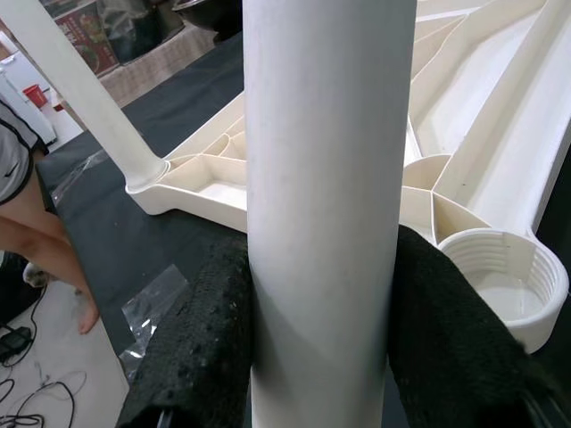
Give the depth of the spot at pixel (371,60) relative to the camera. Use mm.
~61 millimetres
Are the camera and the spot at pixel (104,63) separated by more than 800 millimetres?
yes
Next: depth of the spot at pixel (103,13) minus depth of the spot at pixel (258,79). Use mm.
~1078 millimetres
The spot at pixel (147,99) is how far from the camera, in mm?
~773 millimetres
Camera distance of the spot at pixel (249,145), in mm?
~73 millimetres
